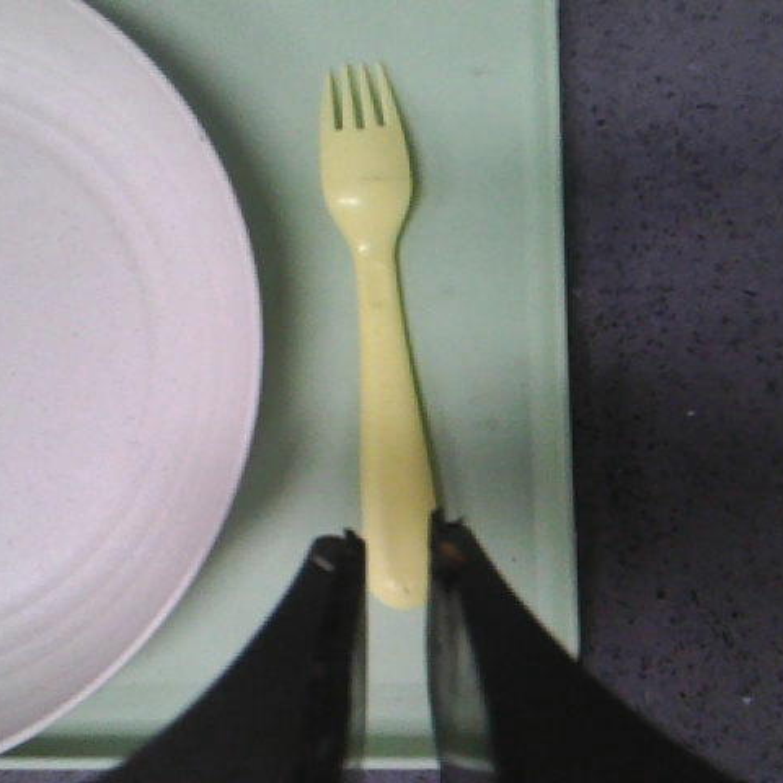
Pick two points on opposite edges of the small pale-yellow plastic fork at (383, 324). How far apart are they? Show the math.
Physical size: about 15.9 cm
Edge pixels: (354, 69), (416, 606)
Apparent size = sqrt((416 - 354)^2 + (606 - 69)^2) = 541 px
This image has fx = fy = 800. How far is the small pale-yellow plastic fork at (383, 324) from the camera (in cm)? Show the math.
Distance from the camera = focal length * physical size / apparent size = 800 * 15.9 / 541 = 23.5 cm
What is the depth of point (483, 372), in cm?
23.4
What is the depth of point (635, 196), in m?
0.238
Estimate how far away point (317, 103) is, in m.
0.243
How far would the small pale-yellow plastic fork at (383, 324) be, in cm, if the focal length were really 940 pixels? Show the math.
Distance from the camera = focal length * physical size / apparent size = 940 * 15.9 / 541 = 27.6 cm
